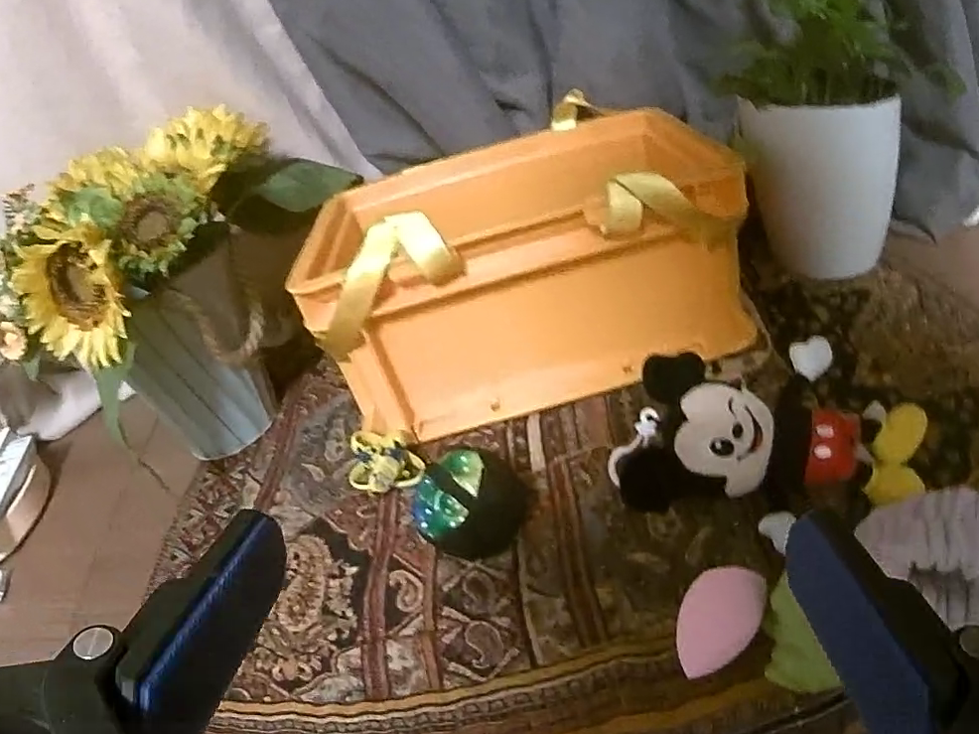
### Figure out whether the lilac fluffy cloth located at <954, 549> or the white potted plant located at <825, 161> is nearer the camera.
lilac fluffy cloth

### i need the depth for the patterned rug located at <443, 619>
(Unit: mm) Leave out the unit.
302

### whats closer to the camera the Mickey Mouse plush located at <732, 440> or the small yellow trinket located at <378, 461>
Mickey Mouse plush

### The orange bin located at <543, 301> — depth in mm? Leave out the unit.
382

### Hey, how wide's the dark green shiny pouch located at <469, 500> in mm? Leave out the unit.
60

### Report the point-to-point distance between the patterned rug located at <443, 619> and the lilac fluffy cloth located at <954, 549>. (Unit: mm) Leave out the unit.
255

